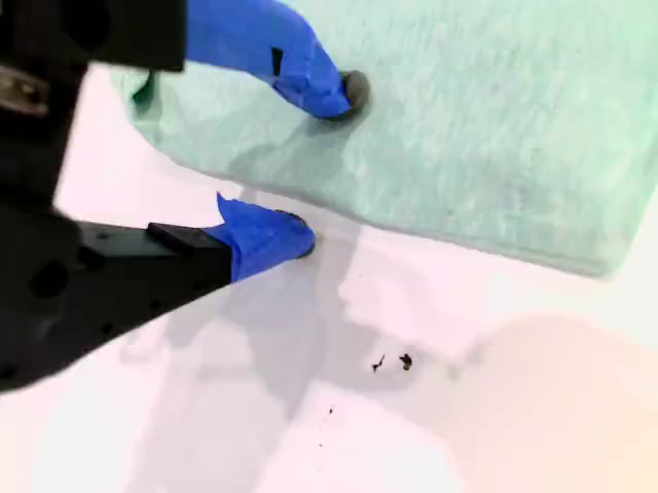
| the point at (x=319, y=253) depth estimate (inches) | 6 |
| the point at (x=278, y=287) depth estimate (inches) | 6 |
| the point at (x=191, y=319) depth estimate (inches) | 6 |
